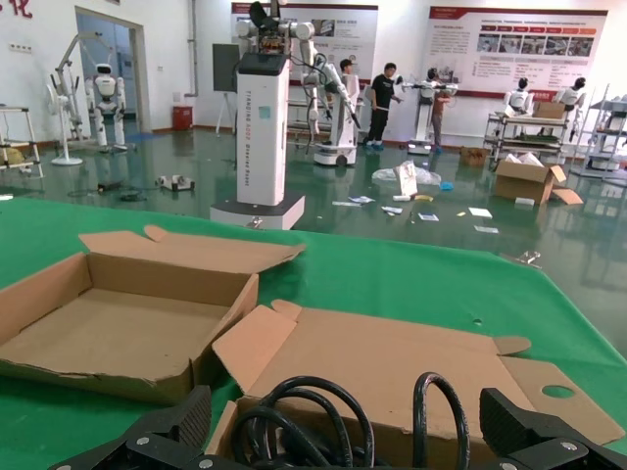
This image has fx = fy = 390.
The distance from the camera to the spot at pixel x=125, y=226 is 76.8 centimeters.
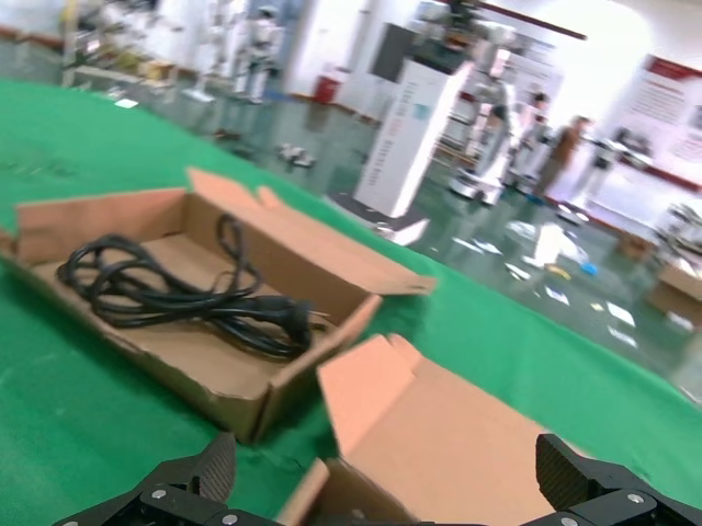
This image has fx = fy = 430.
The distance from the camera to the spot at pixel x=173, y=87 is 486.2 centimeters.
